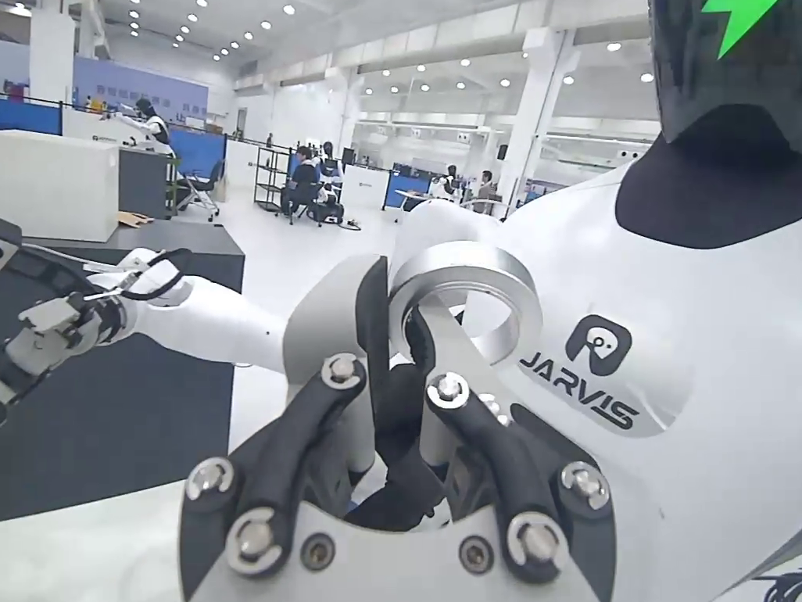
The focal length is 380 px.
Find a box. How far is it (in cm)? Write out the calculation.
Location: (53, 185)
Opposite edges: (45, 237), (53, 135)
Size in pixels = √((53 − 45)² + (237 − 135)²) = 102 px
Actual size ≈ 23.8 cm
Depth = focal length × actual size / size in pixels = 380 × 23.8 / 102 = 88.7 cm
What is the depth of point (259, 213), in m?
5.470
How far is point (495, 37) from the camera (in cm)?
570.2
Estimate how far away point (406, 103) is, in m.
7.145
